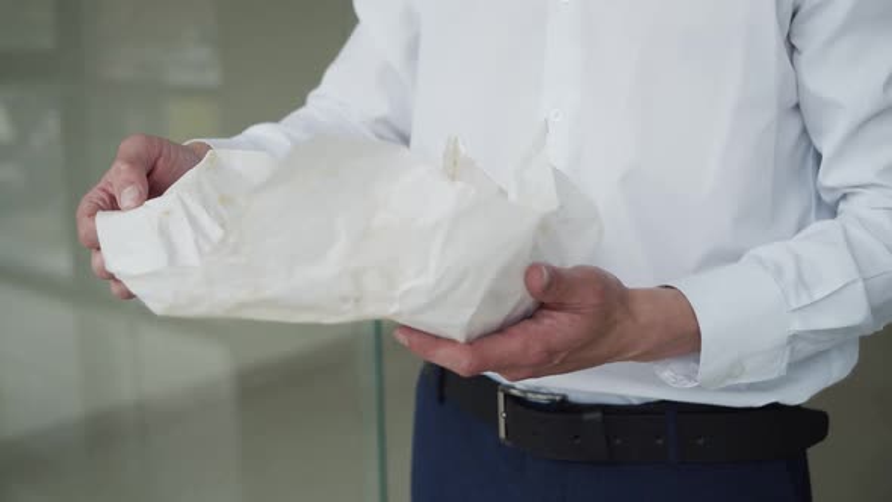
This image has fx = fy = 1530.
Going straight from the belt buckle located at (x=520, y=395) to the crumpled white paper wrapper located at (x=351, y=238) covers 0.310 m.
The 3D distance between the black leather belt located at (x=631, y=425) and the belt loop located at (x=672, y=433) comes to 0.030 m.
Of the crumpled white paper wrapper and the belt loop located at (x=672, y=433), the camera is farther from the belt loop.
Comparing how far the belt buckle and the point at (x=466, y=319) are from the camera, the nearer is the point at (x=466, y=319).
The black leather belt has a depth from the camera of 1.102 m.
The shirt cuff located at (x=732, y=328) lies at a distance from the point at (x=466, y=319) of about 0.213 m.
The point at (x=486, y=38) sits 1.182 m from the camera.
